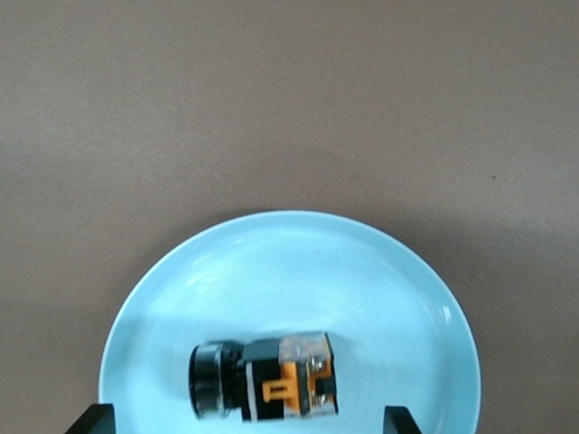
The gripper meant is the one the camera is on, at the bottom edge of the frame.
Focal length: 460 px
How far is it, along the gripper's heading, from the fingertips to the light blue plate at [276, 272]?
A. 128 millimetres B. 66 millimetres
B. 66 millimetres
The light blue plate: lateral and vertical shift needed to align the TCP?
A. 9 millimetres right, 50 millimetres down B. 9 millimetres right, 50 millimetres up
B. 9 millimetres right, 50 millimetres up
